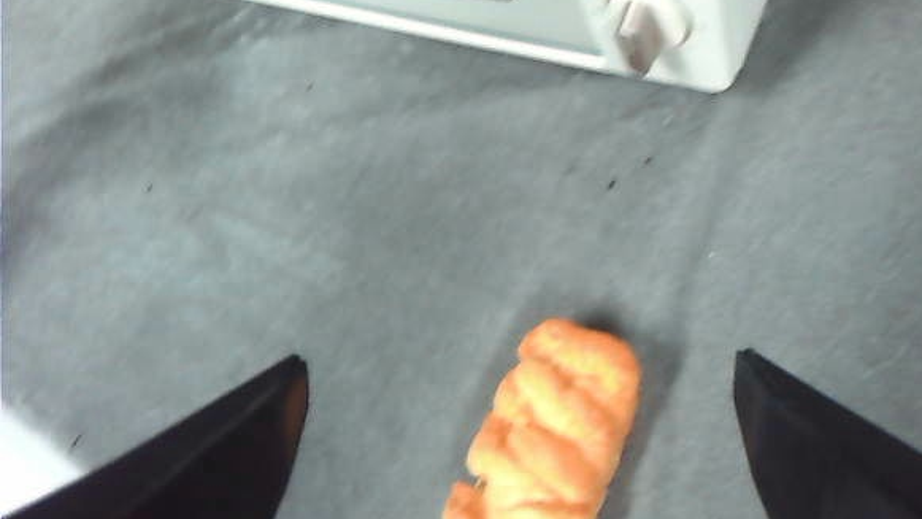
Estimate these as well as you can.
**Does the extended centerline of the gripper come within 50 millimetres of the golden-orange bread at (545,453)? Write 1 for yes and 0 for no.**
0

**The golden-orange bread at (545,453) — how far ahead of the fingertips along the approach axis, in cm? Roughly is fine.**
The golden-orange bread at (545,453) is 12 centimetres ahead.

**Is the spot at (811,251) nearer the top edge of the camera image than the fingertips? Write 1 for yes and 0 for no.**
1.

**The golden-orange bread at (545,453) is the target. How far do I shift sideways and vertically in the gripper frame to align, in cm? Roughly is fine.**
Shift 1 centimetre to the right and 12 centimetres down.

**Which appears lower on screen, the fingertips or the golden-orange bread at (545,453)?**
In the photo, the golden-orange bread at (545,453) appears lower than the fingertips.

